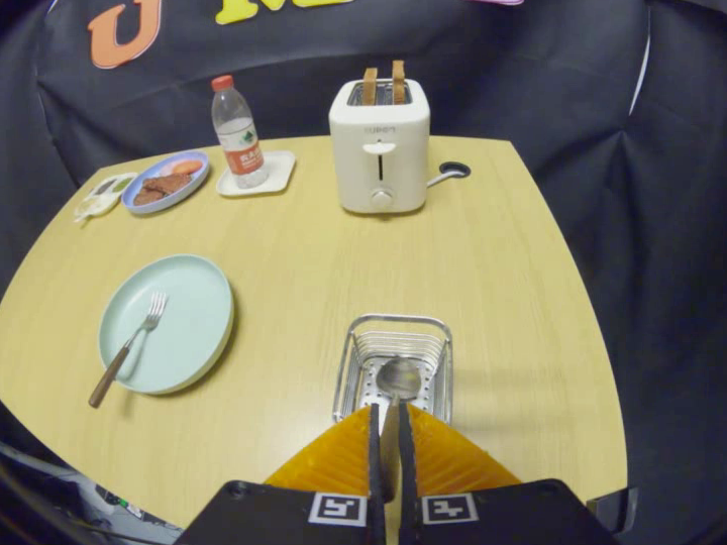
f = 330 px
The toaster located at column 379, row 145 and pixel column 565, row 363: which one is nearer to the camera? pixel column 565, row 363
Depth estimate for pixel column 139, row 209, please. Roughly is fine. around 50 cm
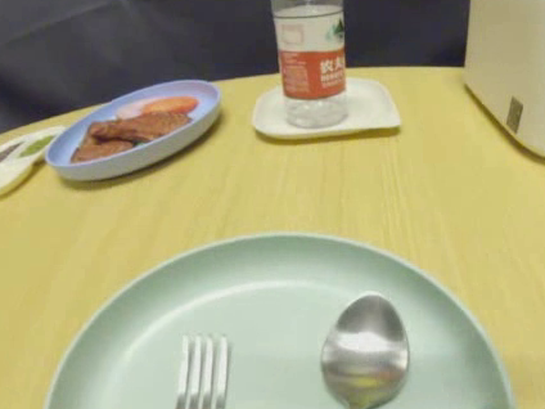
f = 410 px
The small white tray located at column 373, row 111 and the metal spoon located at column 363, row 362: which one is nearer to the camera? the metal spoon
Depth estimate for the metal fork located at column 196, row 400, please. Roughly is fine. around 17 cm
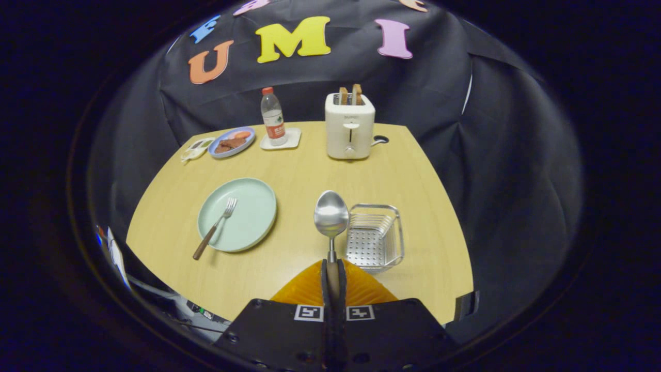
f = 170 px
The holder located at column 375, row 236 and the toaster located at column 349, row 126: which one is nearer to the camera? the holder
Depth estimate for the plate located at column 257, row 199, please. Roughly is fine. around 36 cm
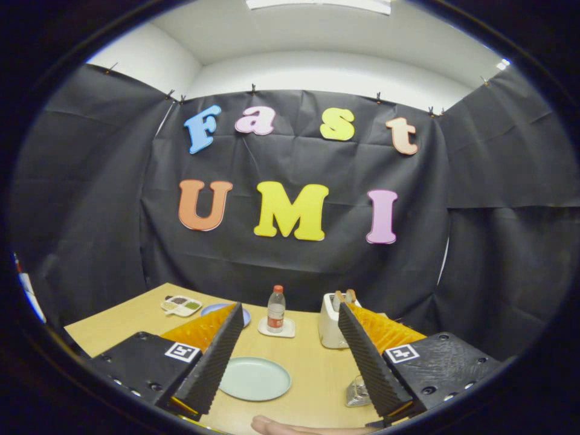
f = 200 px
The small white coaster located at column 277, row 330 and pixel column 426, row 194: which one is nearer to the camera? the small white coaster located at column 277, row 330
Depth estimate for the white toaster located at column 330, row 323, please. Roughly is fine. around 51 cm
